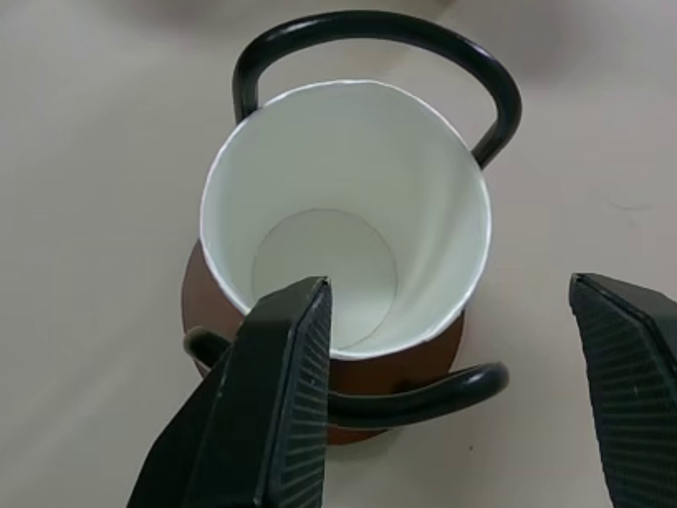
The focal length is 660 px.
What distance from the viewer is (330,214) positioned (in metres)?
0.24

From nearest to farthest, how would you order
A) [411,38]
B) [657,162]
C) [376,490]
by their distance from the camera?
[411,38] → [376,490] → [657,162]

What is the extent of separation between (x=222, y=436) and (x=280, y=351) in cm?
1.2

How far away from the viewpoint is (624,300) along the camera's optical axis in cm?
8.2

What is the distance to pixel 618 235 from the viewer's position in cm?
26.3

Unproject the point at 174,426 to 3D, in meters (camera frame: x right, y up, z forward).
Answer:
(-0.017, -0.017, 0.068)

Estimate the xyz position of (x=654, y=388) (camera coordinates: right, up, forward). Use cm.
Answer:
(3.5, -1.5, 7.0)

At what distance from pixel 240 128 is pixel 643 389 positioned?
0.379 feet

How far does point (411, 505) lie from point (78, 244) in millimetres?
147

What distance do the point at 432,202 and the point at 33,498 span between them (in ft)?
0.52

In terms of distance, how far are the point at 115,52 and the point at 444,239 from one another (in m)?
0.15

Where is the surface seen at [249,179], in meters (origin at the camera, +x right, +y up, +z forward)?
(-0.026, 0.022, 0.190)

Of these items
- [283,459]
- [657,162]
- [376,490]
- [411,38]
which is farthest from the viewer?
[657,162]

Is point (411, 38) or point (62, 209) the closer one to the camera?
point (411, 38)

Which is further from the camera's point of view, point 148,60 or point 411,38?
point 148,60

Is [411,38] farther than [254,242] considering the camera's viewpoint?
No

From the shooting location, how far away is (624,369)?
7.9 centimetres

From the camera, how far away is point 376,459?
0.743ft

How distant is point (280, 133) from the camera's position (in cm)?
18.1

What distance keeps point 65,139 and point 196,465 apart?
0.21m

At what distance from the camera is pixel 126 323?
23.3cm

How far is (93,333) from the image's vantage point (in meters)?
0.23

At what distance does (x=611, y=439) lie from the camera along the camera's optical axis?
86mm
